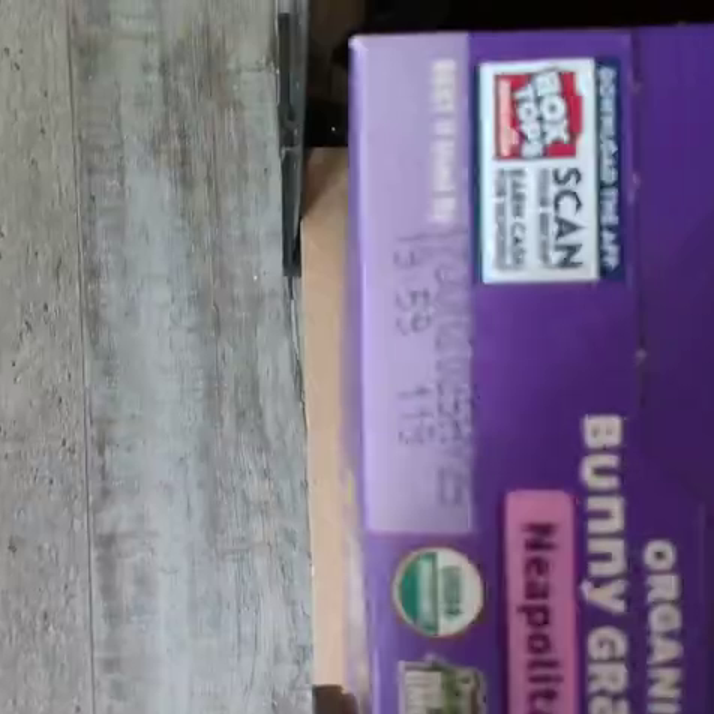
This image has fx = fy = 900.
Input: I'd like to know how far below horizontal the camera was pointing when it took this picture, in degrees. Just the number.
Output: 83
